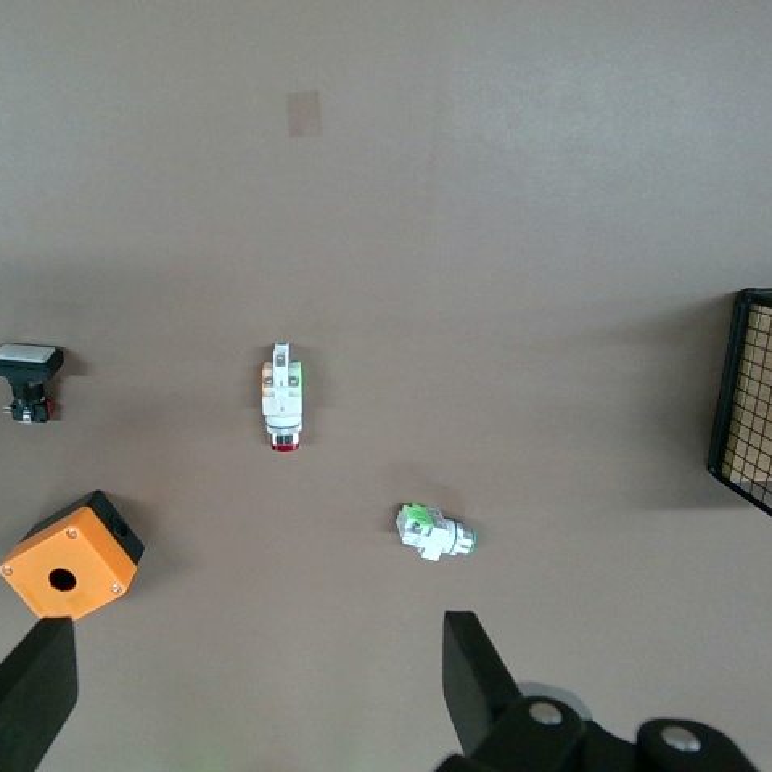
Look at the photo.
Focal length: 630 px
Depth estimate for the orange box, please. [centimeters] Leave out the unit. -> 48.3
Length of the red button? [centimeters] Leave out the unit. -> 8.5
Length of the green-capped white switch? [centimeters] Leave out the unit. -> 6.8
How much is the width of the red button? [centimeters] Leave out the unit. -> 3.2
